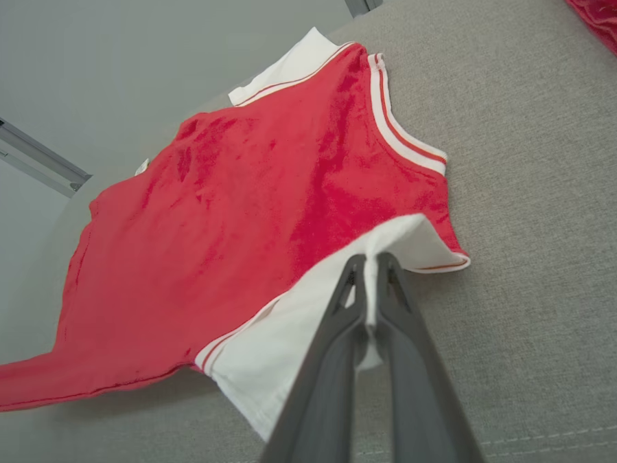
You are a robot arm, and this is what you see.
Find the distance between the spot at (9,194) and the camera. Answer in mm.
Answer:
approx. 952 millimetres
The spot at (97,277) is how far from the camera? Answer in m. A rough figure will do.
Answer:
approx. 0.40 metres
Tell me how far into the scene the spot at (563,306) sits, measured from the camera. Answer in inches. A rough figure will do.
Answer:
approx. 6 inches
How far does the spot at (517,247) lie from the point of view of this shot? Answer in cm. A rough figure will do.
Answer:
approx. 17 centimetres
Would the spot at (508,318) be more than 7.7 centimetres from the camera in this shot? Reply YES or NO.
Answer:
YES
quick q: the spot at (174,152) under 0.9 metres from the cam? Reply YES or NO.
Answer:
YES
